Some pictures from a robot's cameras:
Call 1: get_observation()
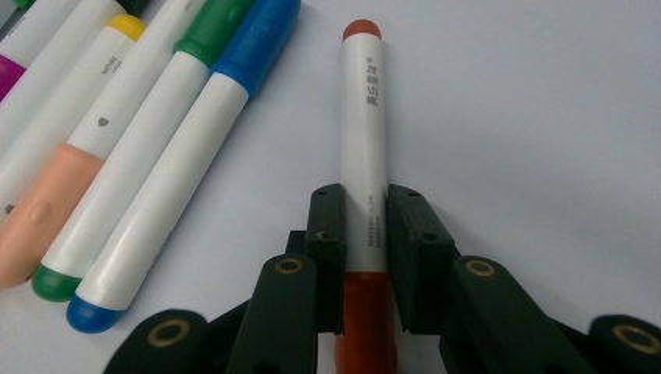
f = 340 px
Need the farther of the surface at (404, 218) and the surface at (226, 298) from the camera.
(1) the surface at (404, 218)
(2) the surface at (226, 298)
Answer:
2
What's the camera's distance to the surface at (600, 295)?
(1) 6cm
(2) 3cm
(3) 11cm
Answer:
3
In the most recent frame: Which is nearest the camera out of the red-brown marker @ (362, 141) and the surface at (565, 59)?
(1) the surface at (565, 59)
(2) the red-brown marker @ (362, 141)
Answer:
2
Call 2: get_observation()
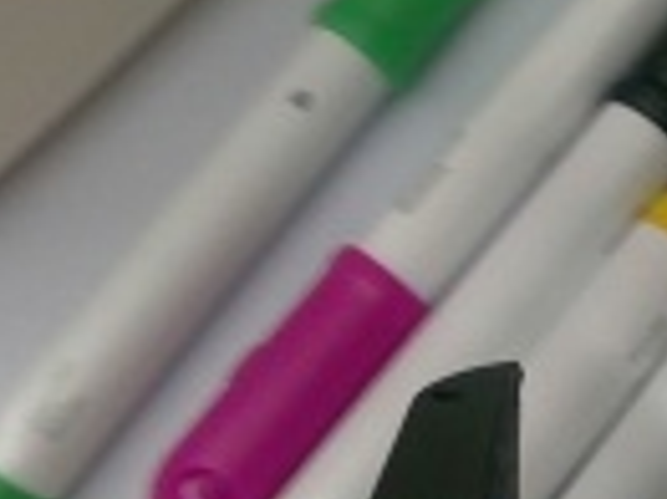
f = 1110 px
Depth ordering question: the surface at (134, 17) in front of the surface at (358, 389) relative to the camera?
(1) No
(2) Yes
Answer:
1
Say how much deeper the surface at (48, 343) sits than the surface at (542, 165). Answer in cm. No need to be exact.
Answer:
3cm.
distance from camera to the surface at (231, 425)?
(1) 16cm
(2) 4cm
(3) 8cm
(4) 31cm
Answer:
1
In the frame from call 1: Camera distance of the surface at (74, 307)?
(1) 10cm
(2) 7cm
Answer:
1
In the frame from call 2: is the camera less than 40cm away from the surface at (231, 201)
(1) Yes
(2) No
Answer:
1
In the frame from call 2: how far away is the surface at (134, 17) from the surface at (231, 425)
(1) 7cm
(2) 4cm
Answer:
1
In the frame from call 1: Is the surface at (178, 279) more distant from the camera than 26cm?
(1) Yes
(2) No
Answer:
2
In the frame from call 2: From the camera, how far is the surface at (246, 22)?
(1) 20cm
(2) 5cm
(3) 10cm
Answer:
1
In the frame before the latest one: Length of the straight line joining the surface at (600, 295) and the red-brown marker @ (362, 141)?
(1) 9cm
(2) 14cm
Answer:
1
